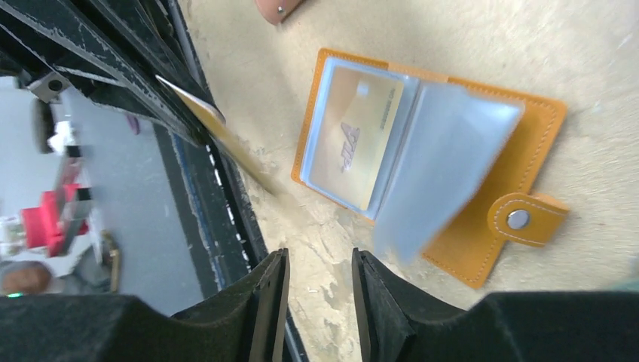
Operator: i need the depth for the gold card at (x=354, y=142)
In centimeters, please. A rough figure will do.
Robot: Looking through the camera, the gold card at (x=354, y=142) is about 22 centimeters away.
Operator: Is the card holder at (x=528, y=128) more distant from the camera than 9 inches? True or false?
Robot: False
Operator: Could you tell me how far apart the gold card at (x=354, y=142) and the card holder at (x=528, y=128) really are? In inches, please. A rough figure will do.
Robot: The 3D distance between the gold card at (x=354, y=142) and the card holder at (x=528, y=128) comes to 4 inches.
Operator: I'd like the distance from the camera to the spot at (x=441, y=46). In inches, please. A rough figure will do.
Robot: The distance between the lens and the spot at (x=441, y=46) is 7 inches.
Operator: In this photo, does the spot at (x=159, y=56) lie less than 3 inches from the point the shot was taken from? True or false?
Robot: False
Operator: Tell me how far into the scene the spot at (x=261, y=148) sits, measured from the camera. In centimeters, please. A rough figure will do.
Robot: Looking through the camera, the spot at (x=261, y=148) is about 31 centimeters away.
